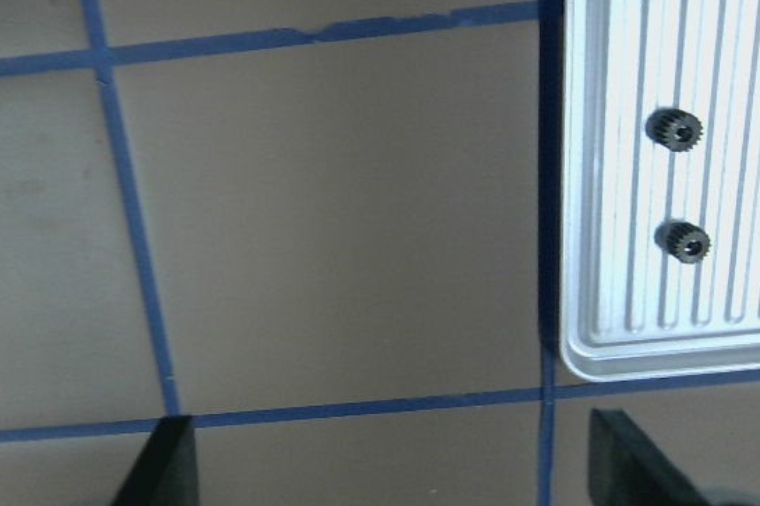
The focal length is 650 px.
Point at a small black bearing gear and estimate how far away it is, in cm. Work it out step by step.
Location: (674, 127)
Endpoints: (665, 146), (683, 111)
Apparent size = √((683 − 665)² + (146 − 111)²) = 39 px
True size ≈ 2.2 cm
Distance from the camera = focal length × true size ÷ apparent size = 650 × 2.2 ÷ 39 = 36.7 cm
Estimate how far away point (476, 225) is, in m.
0.386
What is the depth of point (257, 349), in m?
0.414
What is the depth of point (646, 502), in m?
0.118
